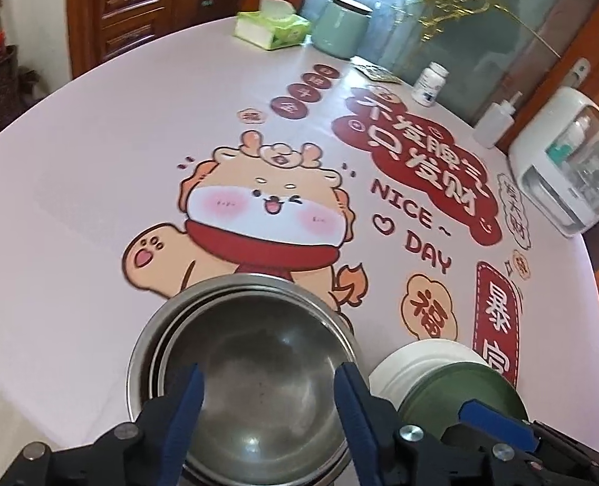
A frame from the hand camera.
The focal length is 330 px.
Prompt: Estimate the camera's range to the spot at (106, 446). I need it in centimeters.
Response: The camera is 5.8 cm from the spot at (106, 446).

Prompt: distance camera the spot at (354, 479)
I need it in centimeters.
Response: 18.4 cm, roughly.

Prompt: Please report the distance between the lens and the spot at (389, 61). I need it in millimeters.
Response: That's 705 mm.

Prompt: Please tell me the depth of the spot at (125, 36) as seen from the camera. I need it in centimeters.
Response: 111.6 cm or so.

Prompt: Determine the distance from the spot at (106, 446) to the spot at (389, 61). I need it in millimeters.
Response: Somewhere around 872 mm.

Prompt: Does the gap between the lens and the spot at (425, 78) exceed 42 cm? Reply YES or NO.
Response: YES

